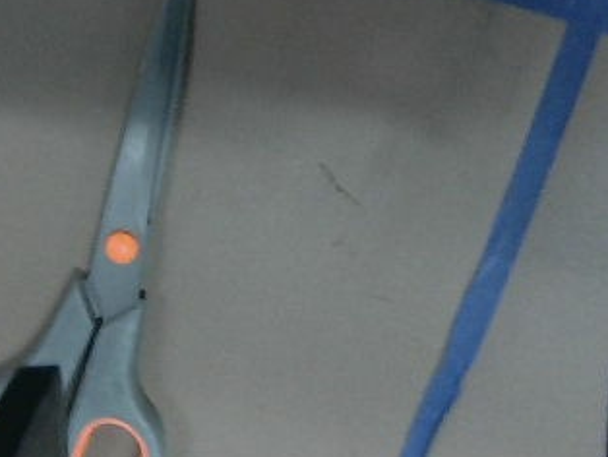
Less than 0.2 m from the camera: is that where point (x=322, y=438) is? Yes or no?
No.

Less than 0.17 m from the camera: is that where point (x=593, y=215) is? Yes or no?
No.

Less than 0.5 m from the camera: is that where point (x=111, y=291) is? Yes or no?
Yes.

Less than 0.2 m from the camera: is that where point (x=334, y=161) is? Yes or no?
No.

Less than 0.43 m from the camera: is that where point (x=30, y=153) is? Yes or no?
Yes.

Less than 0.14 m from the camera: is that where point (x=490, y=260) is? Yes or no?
No.

